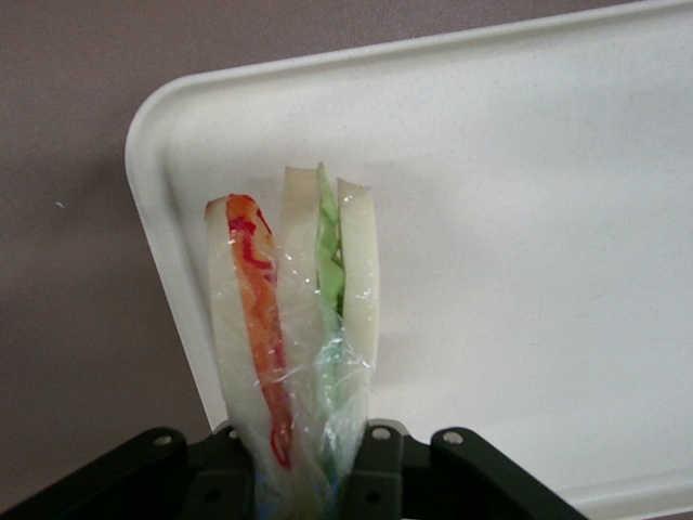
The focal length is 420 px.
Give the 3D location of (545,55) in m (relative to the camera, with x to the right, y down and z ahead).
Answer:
(0.079, -0.084, 0.167)

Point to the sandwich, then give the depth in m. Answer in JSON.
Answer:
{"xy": [293, 337], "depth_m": 0.103}

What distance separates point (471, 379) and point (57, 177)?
21.1cm

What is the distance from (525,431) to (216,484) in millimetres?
193

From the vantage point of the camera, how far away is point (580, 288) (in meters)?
0.203

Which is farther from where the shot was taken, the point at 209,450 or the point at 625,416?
the point at 625,416

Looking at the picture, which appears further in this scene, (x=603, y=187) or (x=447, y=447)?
(x=603, y=187)

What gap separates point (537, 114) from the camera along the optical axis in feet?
0.573

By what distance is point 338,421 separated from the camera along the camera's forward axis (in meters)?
0.101

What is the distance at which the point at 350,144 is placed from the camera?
0.173 metres

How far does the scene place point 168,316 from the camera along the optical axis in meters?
0.196

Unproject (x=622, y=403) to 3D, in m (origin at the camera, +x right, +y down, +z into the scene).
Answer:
(0.149, 0.075, 0.228)

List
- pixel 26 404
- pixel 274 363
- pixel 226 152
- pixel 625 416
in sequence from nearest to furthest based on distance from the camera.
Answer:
pixel 274 363
pixel 226 152
pixel 26 404
pixel 625 416

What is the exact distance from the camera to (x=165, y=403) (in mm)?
211

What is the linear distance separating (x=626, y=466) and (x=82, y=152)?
12.73 inches

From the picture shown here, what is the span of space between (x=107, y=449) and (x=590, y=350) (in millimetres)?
255

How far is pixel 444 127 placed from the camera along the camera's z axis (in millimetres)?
174

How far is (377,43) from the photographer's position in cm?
16.4
